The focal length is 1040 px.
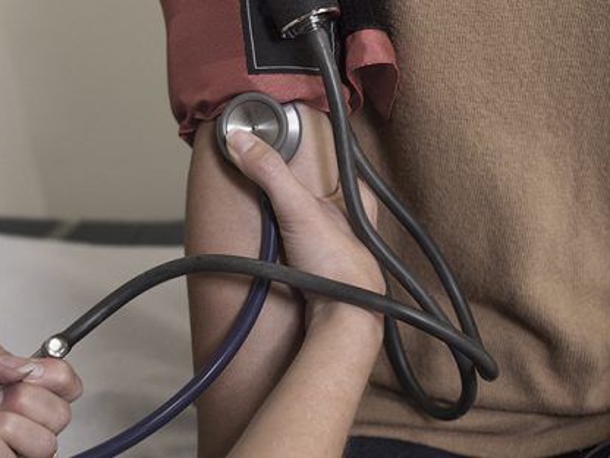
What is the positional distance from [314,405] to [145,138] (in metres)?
0.96

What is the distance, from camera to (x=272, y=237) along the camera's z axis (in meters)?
0.70

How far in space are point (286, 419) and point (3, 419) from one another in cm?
17

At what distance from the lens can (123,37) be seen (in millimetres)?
1423

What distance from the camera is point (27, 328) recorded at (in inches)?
48.6

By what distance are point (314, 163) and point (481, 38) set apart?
160mm

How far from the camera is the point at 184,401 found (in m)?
0.65

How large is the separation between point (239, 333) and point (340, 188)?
0.43 feet

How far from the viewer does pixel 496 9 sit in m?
0.78

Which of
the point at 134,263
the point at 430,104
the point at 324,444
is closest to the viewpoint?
the point at 324,444

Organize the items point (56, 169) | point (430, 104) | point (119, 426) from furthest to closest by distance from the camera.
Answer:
point (56, 169), point (119, 426), point (430, 104)

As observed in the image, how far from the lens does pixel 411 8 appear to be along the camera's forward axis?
76cm

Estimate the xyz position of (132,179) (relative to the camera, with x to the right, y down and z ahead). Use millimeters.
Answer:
(-269, -77, 1612)

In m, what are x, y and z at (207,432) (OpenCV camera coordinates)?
(-0.07, 0.15, 0.79)

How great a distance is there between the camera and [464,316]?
76 centimetres

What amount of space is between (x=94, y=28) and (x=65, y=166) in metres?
0.28

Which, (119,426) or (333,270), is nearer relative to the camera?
(333,270)

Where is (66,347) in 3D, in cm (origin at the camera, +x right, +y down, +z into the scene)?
(-16, 8, 68)

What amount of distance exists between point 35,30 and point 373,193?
85 cm

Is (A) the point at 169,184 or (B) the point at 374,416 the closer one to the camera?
(B) the point at 374,416

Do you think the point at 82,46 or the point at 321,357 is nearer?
the point at 321,357

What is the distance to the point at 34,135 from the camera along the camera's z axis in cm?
159

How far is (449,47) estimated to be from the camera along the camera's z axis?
0.77 metres
